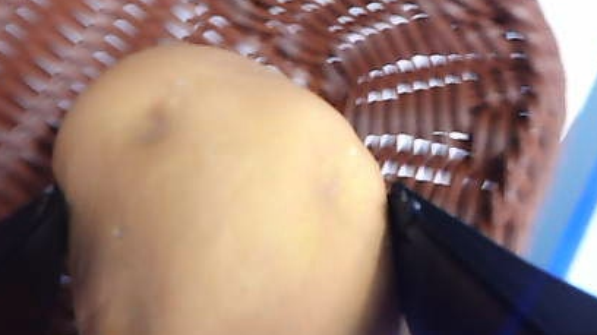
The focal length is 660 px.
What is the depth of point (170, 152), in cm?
11.9
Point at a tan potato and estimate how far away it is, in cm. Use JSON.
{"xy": [224, 234], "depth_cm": 10.9}
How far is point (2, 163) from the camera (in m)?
0.191
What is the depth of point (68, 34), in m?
0.201
